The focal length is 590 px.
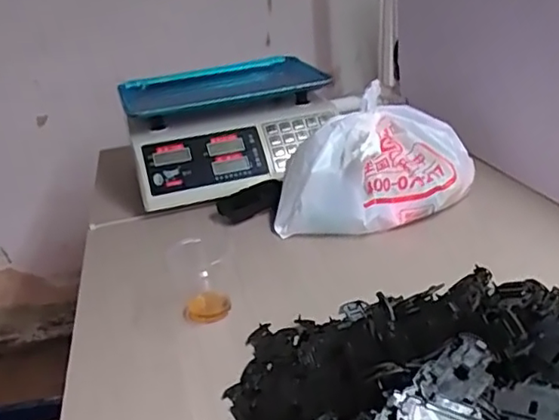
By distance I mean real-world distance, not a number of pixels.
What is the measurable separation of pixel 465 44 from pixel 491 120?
7.84 inches

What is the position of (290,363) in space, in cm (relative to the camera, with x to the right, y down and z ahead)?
(0.9, 13.0, 50.2)

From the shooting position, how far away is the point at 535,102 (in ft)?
4.290

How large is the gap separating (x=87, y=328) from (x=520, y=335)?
463 millimetres

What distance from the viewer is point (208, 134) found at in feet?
3.001

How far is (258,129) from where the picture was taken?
0.907 metres

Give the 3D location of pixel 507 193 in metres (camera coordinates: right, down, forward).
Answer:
(0.338, -0.024, 0.890)

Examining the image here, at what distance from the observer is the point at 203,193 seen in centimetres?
87.5

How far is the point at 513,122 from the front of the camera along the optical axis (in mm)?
1326

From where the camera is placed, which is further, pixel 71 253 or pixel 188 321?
pixel 71 253

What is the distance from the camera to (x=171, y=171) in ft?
2.899

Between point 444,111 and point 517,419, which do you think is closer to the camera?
point 517,419

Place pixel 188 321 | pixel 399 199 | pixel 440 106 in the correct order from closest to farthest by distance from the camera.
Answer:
pixel 188 321 → pixel 399 199 → pixel 440 106

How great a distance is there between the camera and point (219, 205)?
85.9 cm

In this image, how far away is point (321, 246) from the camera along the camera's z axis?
0.763 meters

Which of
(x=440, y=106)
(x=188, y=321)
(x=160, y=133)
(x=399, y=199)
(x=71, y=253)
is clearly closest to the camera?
(x=188, y=321)

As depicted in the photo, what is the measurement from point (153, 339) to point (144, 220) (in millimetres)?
258

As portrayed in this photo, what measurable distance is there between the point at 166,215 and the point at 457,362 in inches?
22.68

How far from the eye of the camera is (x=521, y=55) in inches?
48.20

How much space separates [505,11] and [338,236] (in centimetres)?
70.1

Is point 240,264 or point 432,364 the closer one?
point 432,364

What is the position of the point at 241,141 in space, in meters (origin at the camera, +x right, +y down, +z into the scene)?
(-0.057, -0.103, 0.891)

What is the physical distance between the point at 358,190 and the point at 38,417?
2.325 ft
